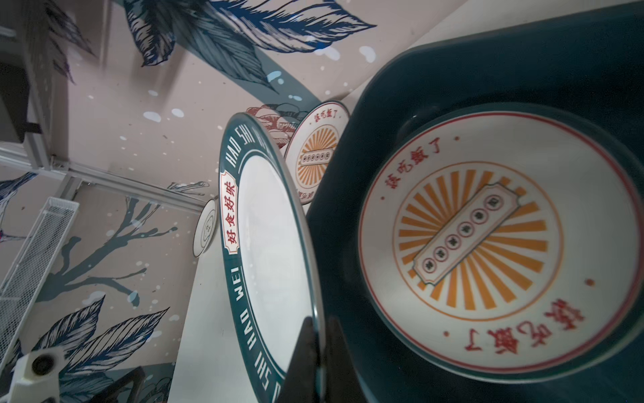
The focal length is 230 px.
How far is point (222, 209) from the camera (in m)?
0.22
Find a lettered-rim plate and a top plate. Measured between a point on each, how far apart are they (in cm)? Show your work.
Lettered-rim plate: at (497, 230), depth ≈ 14.9 cm
Top plate: at (269, 259), depth ≈ 16.7 cm
Gap in the image plane ≈ 15.7 cm
Depth gap = 16.7 - 14.9 = 1.8 cm
Straight-line distance = √(gap in the image plane² + depth gap²) = √(15.7² + 1.8²) = 15.8 cm
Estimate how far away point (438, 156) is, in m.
0.19
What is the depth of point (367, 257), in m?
0.21
